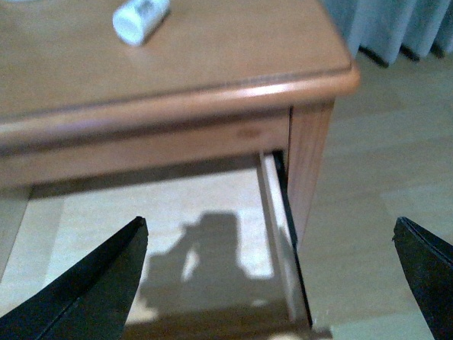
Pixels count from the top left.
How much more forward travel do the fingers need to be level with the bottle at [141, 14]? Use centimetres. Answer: 21.2 centimetres
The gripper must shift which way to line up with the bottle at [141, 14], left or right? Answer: left
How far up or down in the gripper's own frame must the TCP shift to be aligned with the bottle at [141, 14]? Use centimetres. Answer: 4.9 centimetres up
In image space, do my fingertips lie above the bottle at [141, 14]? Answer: no
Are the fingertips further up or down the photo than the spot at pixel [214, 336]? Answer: up
